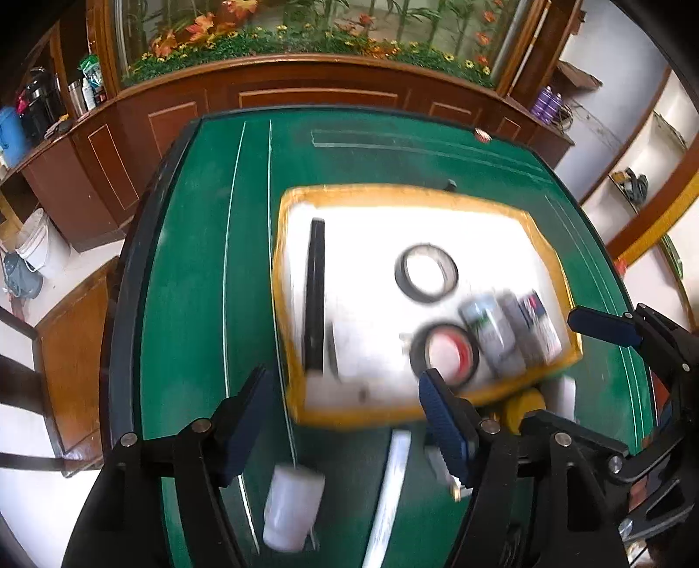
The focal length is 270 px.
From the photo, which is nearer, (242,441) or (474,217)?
(242,441)

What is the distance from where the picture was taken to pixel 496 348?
0.197 metres

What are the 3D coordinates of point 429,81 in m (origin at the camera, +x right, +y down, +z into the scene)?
(0.367, -0.959, 0.838)

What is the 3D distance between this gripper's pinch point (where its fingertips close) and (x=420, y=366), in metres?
0.092

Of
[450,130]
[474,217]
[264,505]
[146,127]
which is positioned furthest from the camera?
[146,127]

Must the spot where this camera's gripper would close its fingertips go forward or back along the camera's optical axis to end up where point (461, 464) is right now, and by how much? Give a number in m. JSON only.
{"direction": "back", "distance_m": 0.065}

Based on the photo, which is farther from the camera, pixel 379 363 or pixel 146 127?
pixel 146 127

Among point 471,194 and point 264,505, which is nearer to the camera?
point 264,505

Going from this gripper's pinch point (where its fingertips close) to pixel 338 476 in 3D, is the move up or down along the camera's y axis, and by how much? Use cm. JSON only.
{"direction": "down", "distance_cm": 9.6}

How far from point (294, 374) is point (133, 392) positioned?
149mm

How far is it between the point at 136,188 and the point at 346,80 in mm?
1132

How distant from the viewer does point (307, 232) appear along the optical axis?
9.11 inches

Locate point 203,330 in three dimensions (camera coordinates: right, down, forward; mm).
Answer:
(-120, 25, 202)

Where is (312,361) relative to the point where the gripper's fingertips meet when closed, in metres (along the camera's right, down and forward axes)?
(-0.023, 0.009, 0.055)

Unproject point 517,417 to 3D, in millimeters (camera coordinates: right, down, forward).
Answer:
(144, 99, 175)

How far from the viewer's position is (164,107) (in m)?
0.685

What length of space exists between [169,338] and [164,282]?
0.058 meters

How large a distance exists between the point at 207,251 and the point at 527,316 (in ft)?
1.029

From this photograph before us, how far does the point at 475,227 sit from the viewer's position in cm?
27.3

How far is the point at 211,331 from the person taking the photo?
0.203 m

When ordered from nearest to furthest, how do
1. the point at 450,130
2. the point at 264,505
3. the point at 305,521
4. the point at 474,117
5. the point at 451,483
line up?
1. the point at 305,521
2. the point at 264,505
3. the point at 451,483
4. the point at 450,130
5. the point at 474,117

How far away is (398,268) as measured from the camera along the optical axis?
0.231m

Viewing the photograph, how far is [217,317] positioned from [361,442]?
6.08 inches

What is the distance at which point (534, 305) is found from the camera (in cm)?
21.3

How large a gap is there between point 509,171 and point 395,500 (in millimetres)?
563

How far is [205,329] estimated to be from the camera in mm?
203

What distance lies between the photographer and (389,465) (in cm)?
16.9
